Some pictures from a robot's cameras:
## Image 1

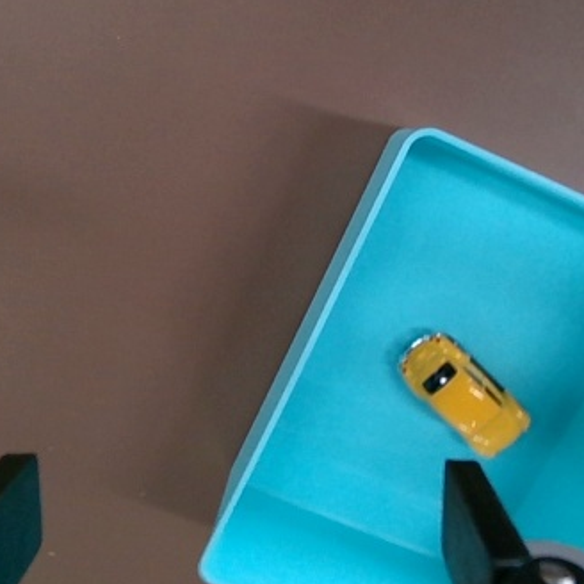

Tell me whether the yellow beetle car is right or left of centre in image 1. right
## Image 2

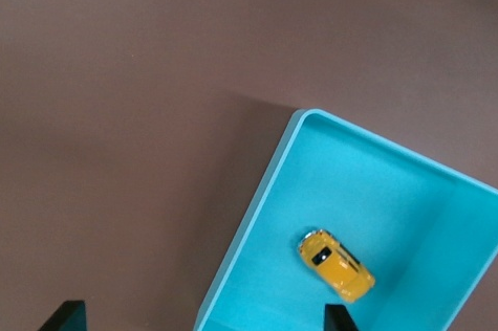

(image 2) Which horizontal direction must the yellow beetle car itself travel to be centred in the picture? left
